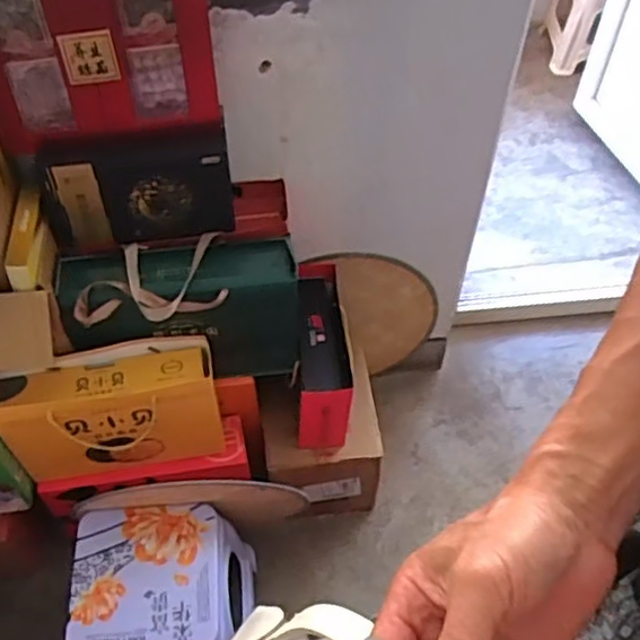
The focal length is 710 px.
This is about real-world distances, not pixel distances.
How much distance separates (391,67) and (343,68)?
0.075m

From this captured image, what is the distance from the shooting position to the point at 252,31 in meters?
0.990

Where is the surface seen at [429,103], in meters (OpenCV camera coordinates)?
(0.169, -0.346, 1.163)

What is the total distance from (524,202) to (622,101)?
1.295ft

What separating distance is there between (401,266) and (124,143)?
60.7 cm

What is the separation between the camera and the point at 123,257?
111.4 centimetres

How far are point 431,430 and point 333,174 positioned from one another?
68.1cm

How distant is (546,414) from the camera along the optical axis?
166.0 cm

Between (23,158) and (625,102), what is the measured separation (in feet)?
5.870

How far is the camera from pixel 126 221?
42.29 inches

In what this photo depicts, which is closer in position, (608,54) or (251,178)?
(251,178)

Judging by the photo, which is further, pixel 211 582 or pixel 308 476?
pixel 308 476

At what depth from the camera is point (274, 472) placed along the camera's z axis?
1310mm

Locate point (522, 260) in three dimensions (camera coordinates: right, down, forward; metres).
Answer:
(0.537, -0.160, 1.994)

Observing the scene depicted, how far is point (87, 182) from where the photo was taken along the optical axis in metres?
1.011

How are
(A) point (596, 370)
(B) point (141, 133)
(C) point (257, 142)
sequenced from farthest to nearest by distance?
1. (C) point (257, 142)
2. (B) point (141, 133)
3. (A) point (596, 370)

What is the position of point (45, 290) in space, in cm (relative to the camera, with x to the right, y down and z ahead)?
(-40.0, -4.2, 98.9)

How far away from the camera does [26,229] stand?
0.997m

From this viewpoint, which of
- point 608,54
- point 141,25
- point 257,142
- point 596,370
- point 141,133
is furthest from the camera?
point 608,54

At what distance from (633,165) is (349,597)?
5.459ft

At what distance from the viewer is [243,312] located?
43.15 inches

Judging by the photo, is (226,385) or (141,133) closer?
(141,133)

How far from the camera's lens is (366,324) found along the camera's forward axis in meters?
1.497
